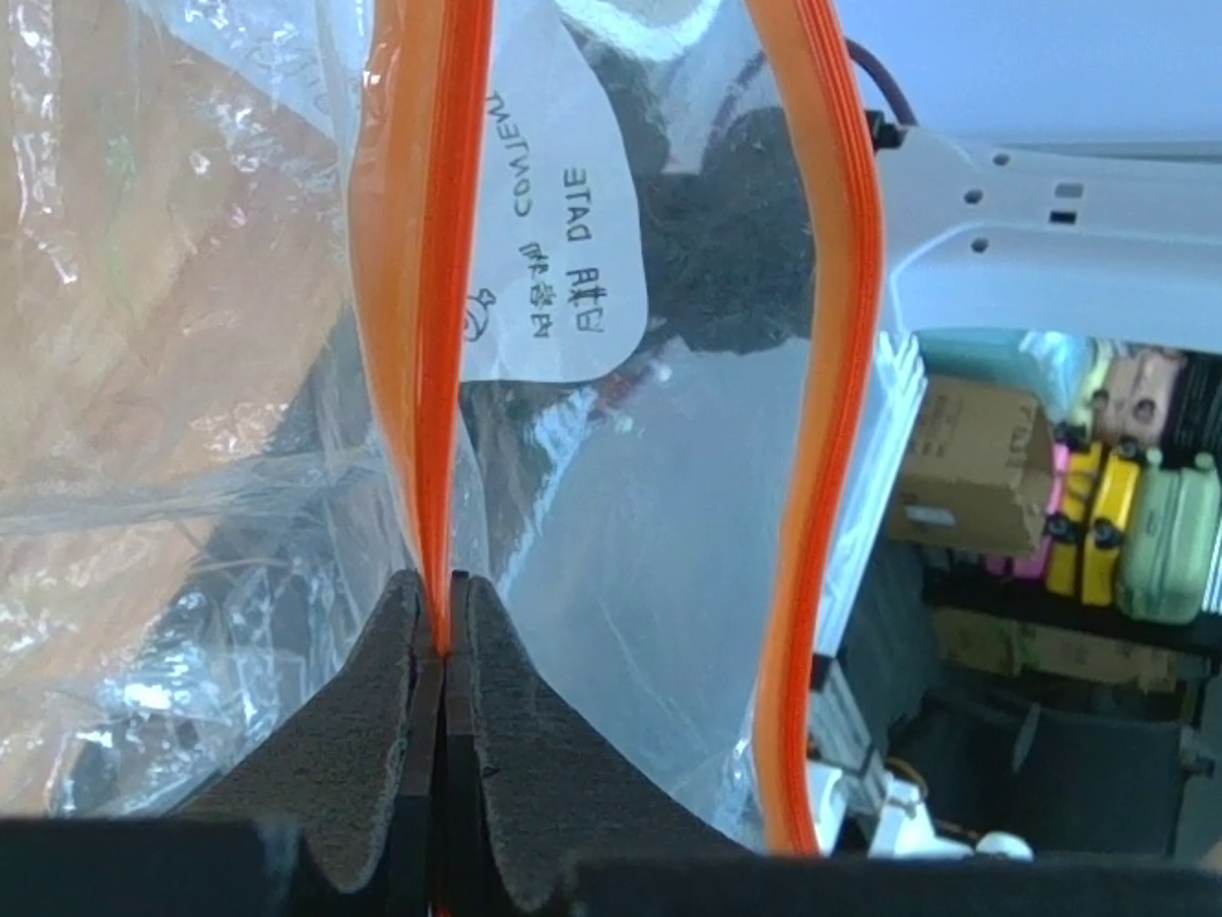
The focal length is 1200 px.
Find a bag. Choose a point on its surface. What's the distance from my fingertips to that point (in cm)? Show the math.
Where the fingertips would meet: at (442, 606), depth: about 14.9 cm
Bag: at (1171, 546), depth: about 359.1 cm
Ahead = object depth - fingertip depth = 359.1 - 14.9 = 344.2 cm
Right of the fingertips: about 219.2 cm
Down from the fingertips: about 26.2 cm
Total distance = sqrt(ahead^2 + right^2 + down^2) = sqrt(344.2^2 + 219.2^2 + 26.2^2) = 408.9 cm
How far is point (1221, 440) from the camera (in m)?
3.657
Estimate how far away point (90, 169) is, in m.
0.324
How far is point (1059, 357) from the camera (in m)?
3.278
